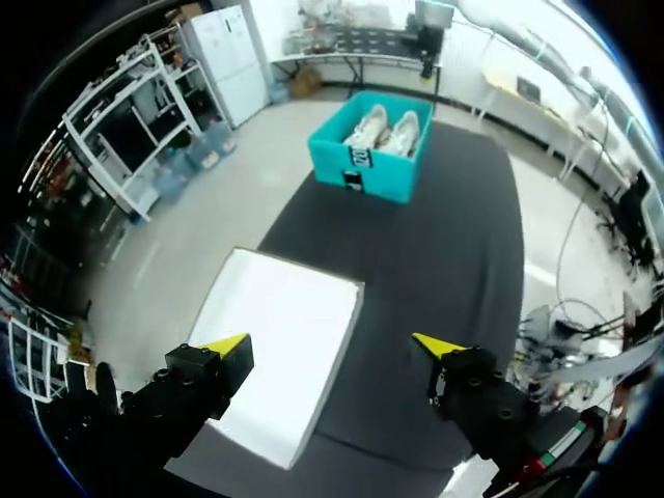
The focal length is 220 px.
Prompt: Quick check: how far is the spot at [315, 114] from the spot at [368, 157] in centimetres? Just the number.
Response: 241.1

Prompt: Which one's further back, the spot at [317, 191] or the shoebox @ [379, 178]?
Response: spot at [317, 191]

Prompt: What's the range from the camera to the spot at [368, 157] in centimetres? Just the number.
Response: 48.7

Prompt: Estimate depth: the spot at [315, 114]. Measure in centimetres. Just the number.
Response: 233.9

